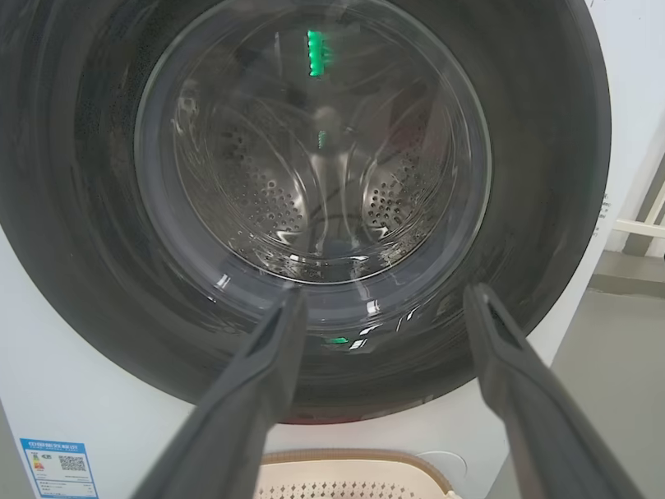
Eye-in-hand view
Prompt: Distance of the surface at (582, 150) from the lens? Answer in cm.
Response: about 30.2 cm

Prompt: Please identify which of the surface at (132, 99) and the surface at (407, 375) is nearest the camera.
Response: the surface at (132, 99)

Prompt: The surface at (348, 30) — depth? Answer in cm.
Response: about 32.0 cm

Prompt: Which is the closer of the two, the surface at (134, 436) or the surface at (199, 325)?
Response: the surface at (199, 325)

Prompt: distance from camera to the surface at (608, 183)? Answer in cm.
Response: about 35.8 cm

Prompt: Say how far the surface at (582, 150) is from the surface at (348, 30). Answer in cm.
Response: about 21.4 cm

